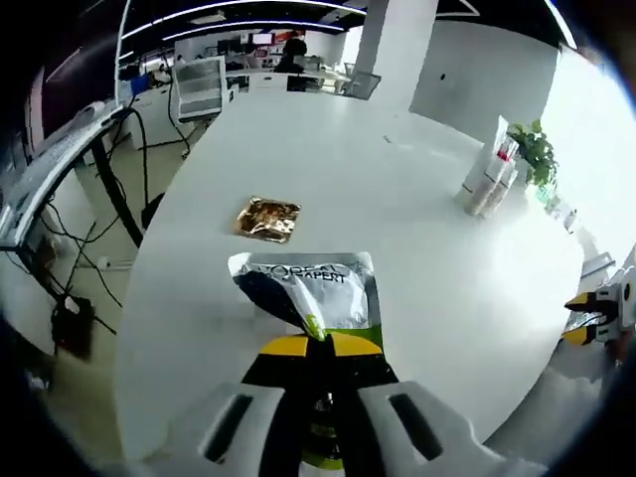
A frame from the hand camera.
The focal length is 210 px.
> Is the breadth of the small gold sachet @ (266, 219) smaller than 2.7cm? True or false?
false
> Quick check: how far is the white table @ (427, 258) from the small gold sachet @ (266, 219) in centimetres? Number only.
19.6
